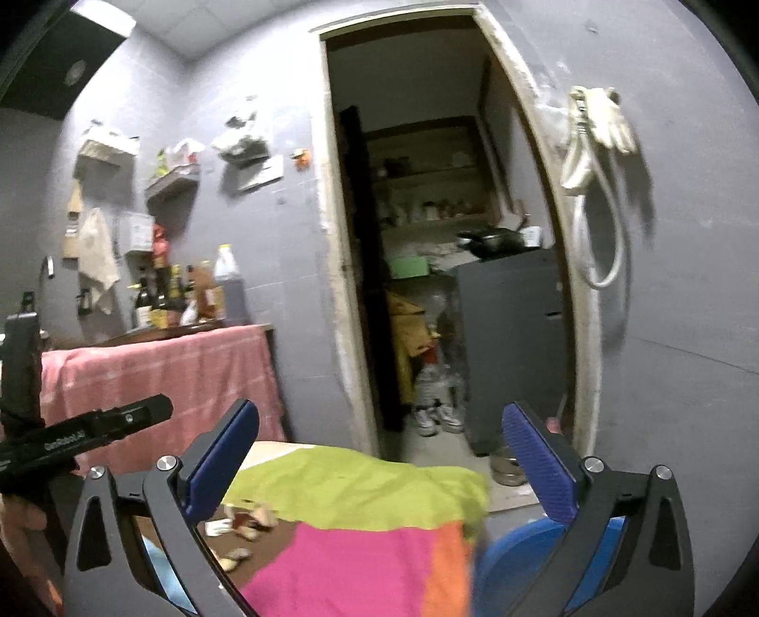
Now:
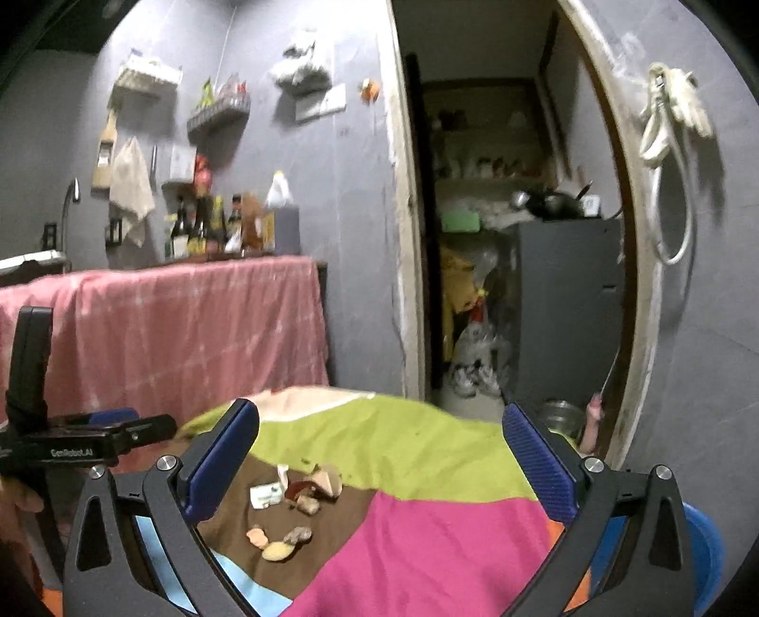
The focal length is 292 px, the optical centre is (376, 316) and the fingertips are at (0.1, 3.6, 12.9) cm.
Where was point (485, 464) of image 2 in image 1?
[390, 500]
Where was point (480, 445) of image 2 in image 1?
[390, 485]
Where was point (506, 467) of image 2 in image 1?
[406, 502]
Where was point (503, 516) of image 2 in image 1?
[396, 542]
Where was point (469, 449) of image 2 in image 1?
[381, 488]
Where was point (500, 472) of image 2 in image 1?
[399, 507]
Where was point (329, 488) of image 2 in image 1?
[264, 521]
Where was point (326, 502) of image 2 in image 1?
[261, 531]
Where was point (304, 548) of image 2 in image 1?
[244, 563]
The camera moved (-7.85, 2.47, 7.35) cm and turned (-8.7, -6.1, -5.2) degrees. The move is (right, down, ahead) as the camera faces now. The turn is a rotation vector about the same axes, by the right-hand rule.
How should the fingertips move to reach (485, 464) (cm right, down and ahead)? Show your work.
Match in image 1: (390, 500)
Lens distortion: too large to triangulate
Depth by eye ~ 25.3 cm
Right of the camera ~ 11.0 cm
Down from the camera ~ 15.0 cm
Offset = (right, down, depth) - fingertips = (11.0, 15.0, 25.3) - (0.1, 3.6, 12.9) = (10.9, 11.4, 12.4) cm
Between the fingers? no
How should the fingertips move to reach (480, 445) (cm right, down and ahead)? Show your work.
Match in image 1: (390, 485)
Lens distortion: too large to triangulate
Depth by eye ~ 29.0 cm
Right of the camera ~ 11.7 cm
Down from the camera ~ 14.5 cm
Offset = (right, down, depth) - fingertips = (11.7, 14.5, 29.0) - (0.1, 3.6, 12.9) = (11.6, 10.9, 16.1) cm
Between the fingers? no
